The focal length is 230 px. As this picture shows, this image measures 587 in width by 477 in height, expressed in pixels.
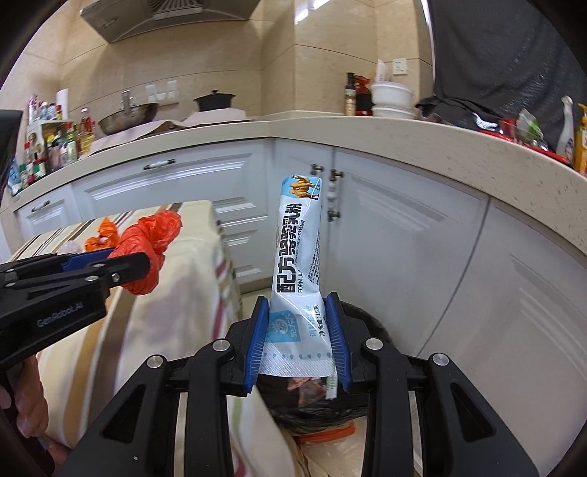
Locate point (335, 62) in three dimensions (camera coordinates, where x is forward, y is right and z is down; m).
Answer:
(0.721, 0.170, -0.795)

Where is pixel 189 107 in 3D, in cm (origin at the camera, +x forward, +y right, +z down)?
(96.4, -58.7, -77.0)

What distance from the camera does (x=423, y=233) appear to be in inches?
11.32

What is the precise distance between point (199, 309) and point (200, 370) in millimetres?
177

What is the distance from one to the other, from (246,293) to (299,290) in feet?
3.248

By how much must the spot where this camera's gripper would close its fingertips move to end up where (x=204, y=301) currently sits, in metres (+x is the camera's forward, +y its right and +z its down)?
(0.110, -0.107, 0.026)

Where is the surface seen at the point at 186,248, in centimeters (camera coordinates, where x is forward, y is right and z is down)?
(29.1, -15.5, 0.2)

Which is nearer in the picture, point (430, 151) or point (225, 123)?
point (430, 151)

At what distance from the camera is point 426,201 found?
26.9 centimetres

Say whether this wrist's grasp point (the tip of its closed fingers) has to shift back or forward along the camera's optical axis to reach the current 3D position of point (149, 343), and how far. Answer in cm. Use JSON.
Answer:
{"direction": "forward", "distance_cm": 2.4}

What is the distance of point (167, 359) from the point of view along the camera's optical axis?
0.471 ft

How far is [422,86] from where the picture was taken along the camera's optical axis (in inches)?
25.43

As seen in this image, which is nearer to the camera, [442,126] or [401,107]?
[442,126]

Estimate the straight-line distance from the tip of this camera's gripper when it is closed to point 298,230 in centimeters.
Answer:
4.6

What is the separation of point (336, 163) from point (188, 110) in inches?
40.64

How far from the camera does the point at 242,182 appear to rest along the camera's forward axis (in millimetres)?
785

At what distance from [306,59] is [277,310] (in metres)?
0.975

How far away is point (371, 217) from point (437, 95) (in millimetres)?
782

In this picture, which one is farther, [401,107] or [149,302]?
[401,107]

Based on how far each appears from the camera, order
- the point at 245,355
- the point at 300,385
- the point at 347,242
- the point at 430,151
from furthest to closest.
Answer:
the point at 347,242, the point at 300,385, the point at 430,151, the point at 245,355

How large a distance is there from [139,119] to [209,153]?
41.3cm

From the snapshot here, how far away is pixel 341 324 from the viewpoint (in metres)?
0.093

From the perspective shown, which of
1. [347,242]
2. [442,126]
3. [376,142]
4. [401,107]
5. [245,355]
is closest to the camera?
[245,355]

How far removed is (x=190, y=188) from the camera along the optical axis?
2.320ft

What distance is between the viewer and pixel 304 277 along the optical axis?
0.390 feet

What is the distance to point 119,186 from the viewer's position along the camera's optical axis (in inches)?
22.99

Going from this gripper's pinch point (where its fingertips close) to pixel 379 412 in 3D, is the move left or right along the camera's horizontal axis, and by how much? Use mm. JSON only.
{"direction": "right", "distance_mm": 22}
